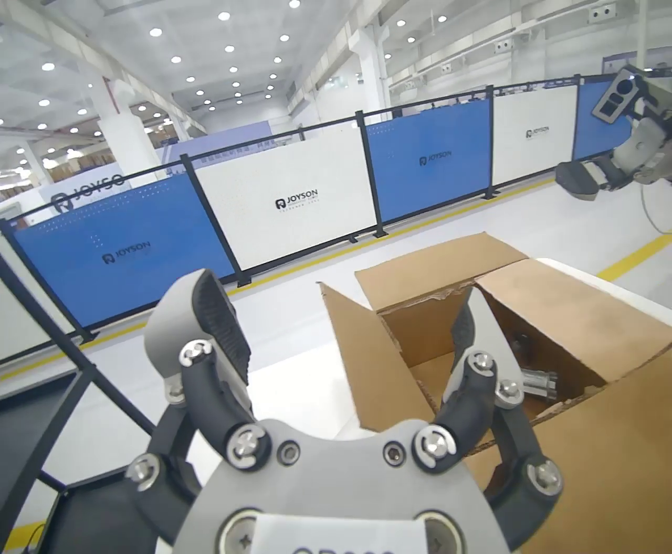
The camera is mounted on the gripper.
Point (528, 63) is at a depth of 4.79 meters.
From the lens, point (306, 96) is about 6.27 meters away.
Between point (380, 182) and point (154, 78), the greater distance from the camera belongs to point (154, 78).
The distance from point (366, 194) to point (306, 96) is 5.46 meters.
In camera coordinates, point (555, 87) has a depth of 2.62 meters.
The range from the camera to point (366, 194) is 2.53 meters.
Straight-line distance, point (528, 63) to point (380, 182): 5.47 meters.
